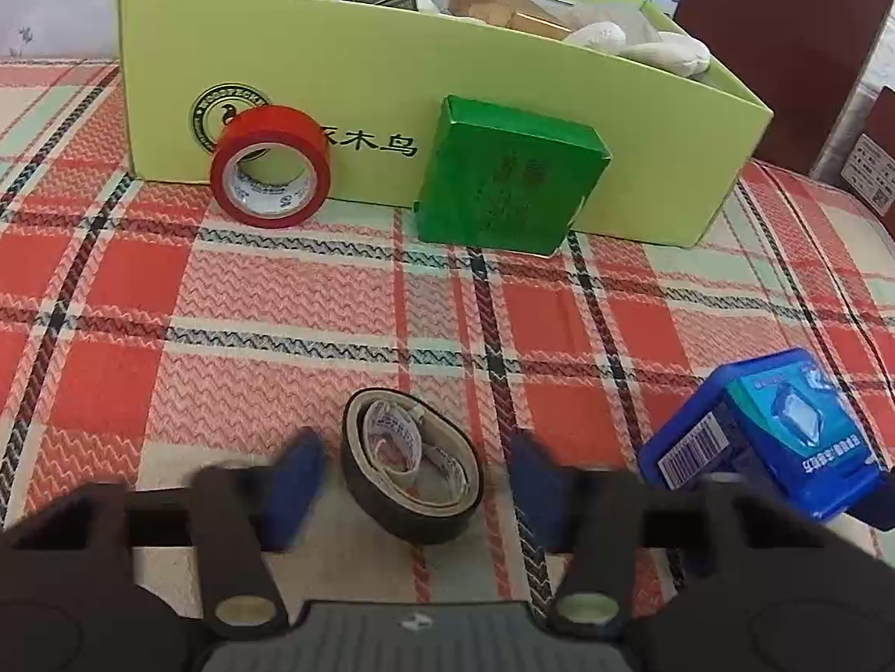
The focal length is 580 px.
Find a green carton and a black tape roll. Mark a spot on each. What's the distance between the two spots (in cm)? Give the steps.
Green carton: at (508, 178), depth ~ 21.3 cm
Black tape roll: at (412, 520), depth ~ 13.9 cm
Offset across the image ~ 10.7 cm
Depth offset = 21.3 - 13.9 = 7.4 cm
Total distance = sqrt(offset across the image**2 + depth offset**2) = sqrt(10.7**2 + 7.4**2) = 13.0 cm
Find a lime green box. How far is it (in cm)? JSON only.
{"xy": [373, 72], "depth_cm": 19.8}
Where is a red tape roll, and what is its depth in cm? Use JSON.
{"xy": [260, 129], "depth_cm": 19.2}
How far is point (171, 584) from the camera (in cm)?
12.0
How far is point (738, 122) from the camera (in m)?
0.218
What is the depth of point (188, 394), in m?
0.164
